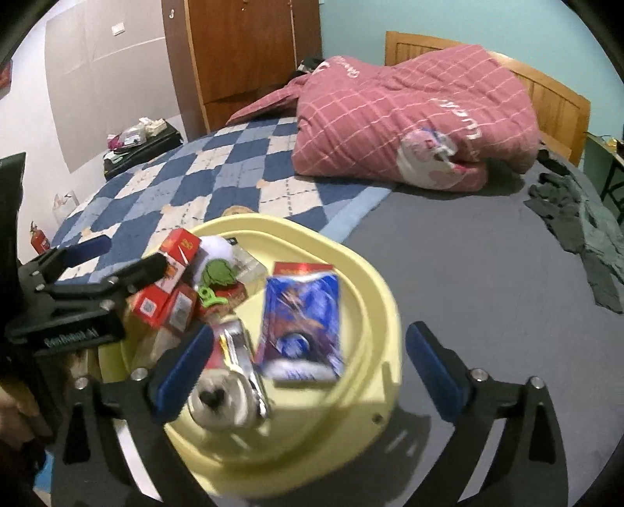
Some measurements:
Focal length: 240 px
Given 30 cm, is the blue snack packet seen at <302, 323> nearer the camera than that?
yep
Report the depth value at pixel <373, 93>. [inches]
~12.3 in
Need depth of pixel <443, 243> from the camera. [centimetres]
~28.6 cm
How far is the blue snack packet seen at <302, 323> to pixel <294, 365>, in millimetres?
~32 mm
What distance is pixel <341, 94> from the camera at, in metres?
~0.329 m
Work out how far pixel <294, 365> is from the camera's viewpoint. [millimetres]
~161 mm
